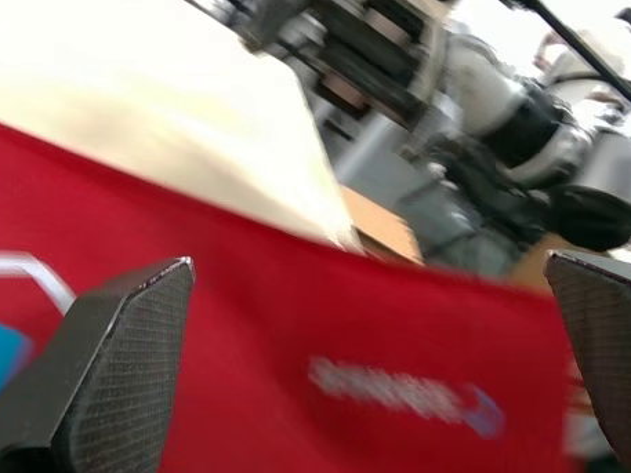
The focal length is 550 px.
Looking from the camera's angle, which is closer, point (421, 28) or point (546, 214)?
point (421, 28)

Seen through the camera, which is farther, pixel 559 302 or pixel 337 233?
pixel 337 233

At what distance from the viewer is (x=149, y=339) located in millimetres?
80

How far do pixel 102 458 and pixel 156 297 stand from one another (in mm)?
27

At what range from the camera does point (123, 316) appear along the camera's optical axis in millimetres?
72

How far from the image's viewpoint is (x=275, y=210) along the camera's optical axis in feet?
1.15

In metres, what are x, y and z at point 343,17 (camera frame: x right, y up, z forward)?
(0.013, 0.104, 0.254)

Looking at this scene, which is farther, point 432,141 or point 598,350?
point 432,141

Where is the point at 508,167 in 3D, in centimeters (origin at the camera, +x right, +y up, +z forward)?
(13.5, 4.8, 37.3)

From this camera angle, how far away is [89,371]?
0.204 ft

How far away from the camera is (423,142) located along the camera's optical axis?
0.680 feet

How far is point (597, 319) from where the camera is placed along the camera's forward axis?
0.09 metres

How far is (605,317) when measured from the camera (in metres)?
0.08

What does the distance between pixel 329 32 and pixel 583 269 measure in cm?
20.4

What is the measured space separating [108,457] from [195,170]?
26.6 cm

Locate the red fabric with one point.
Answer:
[293, 344]

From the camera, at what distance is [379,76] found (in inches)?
10.28

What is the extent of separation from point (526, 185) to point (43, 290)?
1.052 feet
